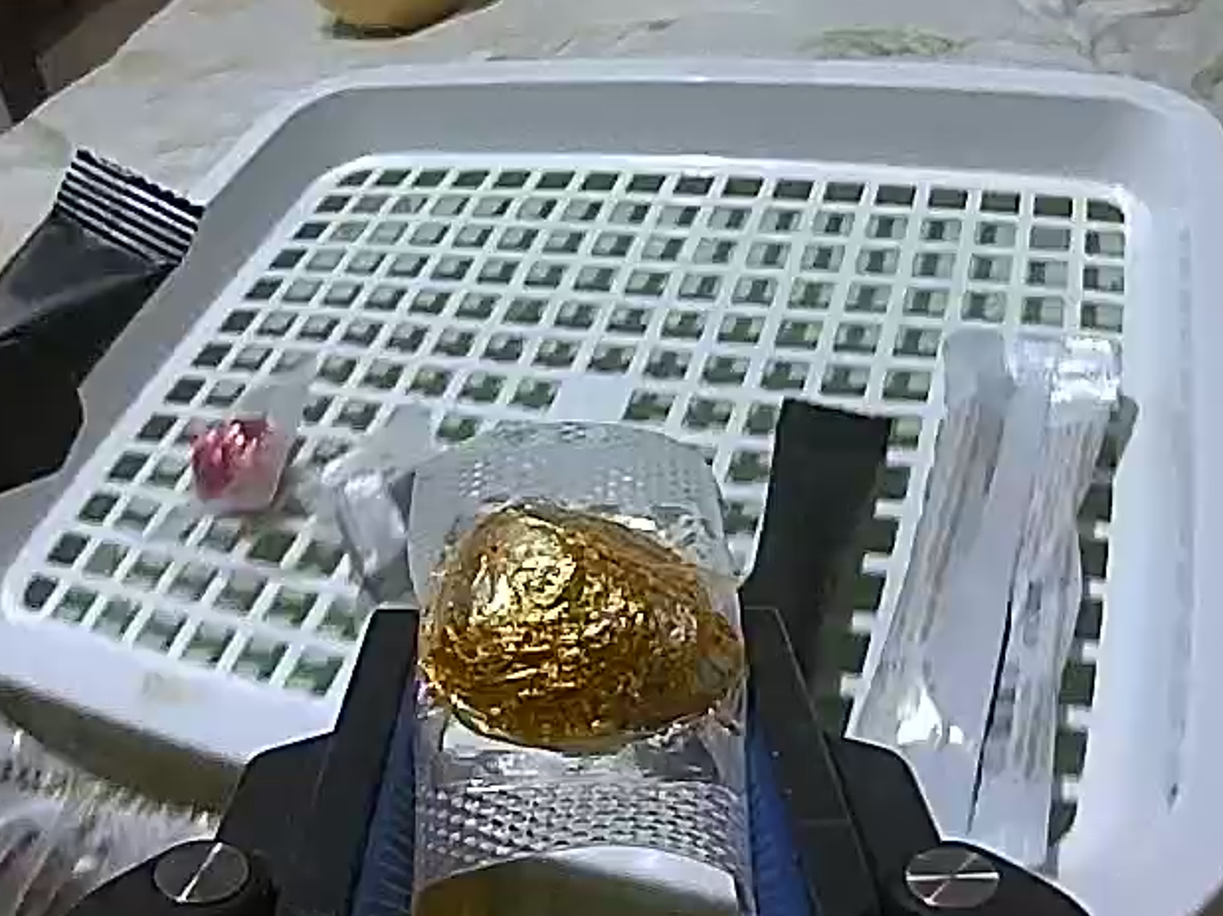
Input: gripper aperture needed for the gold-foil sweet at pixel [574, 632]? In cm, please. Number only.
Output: 2.9
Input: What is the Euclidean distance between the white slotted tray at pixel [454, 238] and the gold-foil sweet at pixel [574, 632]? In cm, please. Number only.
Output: 28.5
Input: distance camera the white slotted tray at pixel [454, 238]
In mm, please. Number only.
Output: 379
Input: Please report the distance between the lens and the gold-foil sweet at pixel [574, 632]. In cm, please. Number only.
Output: 10.2
